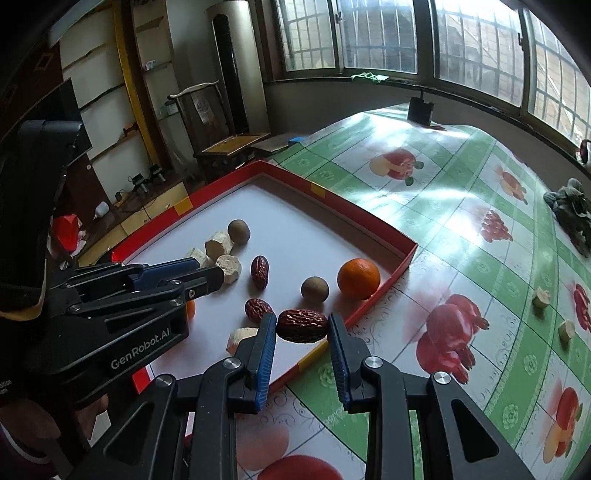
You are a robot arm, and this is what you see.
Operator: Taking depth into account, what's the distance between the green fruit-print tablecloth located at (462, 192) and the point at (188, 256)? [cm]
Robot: 39.7
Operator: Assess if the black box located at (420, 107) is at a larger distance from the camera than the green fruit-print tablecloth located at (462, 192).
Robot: yes
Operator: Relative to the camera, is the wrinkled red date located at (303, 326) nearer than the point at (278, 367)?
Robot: yes
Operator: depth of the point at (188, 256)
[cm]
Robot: 20.5
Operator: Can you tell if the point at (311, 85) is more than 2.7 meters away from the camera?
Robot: no
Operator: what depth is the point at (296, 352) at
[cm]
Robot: 16.4
